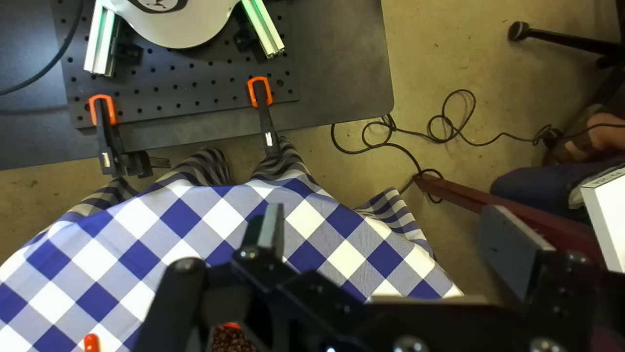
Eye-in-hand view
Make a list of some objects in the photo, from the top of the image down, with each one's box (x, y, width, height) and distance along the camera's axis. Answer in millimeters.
1. black perforated metal plate: [51, 0, 248, 128]; 486 mm
2. black office chair: [508, 22, 117, 46]; 1243 mm
3. black orange clamp: [247, 77, 35, 81]; 480 mm
4. black orange clamp: [88, 94, 82, 84]; 454 mm
5. blue checkered tablecloth: [0, 139, 461, 213]; 497 mm

